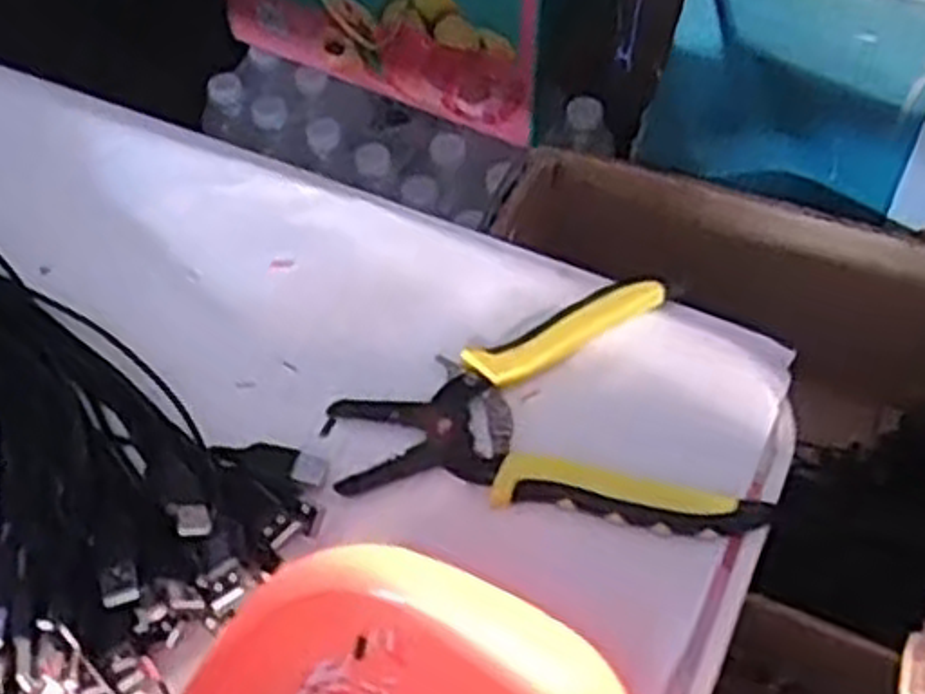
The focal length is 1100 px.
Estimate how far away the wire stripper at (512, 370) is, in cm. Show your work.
Edge pixels: (345, 497), (741, 497)
Physical span ≈ 15.9 cm
Apparent span = 741 - 345 = 396 px
Depth = focal length · physical span / apparent span = 1100 · 15.9 / 396 = 44.2 cm
